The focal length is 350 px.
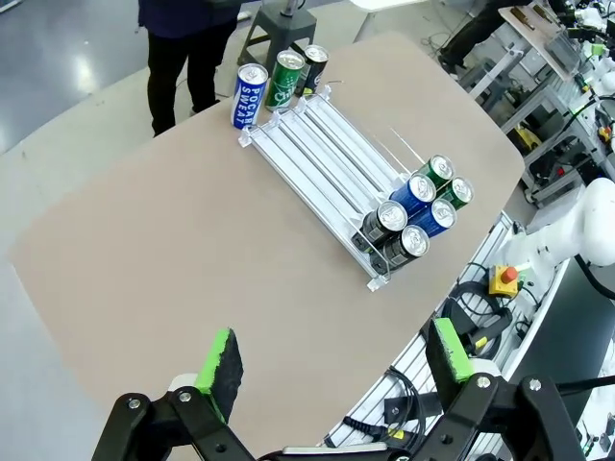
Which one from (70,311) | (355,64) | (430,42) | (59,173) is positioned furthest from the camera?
(430,42)

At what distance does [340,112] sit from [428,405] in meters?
0.701

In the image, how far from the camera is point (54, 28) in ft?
5.295

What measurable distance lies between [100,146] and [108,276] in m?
1.285

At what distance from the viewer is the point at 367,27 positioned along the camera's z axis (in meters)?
1.308

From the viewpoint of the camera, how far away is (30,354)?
103.8 centimetres

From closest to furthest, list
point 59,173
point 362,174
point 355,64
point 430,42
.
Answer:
point 362,174 < point 355,64 < point 59,173 < point 430,42

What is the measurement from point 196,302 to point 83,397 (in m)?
1.029

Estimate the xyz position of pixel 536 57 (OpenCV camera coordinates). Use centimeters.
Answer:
(219.2, -169.5, 249.3)

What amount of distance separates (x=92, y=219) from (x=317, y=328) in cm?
42.6

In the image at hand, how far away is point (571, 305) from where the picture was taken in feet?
2.857

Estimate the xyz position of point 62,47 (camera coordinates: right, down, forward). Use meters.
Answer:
(-1.546, -1.188, 1.583)

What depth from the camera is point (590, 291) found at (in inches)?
36.48

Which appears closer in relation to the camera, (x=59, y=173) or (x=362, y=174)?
(x=362, y=174)

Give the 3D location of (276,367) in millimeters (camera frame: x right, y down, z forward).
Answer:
(-48, 210, 524)

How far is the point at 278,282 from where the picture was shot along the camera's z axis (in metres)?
0.574

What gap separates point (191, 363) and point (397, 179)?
0.534 meters

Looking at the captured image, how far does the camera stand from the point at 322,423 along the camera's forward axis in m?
0.510

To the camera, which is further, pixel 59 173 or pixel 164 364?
pixel 59 173

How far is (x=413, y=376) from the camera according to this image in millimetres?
737

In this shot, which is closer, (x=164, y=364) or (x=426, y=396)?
(x=164, y=364)

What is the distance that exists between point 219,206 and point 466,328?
659 millimetres

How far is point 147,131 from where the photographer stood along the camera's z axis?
1558 mm
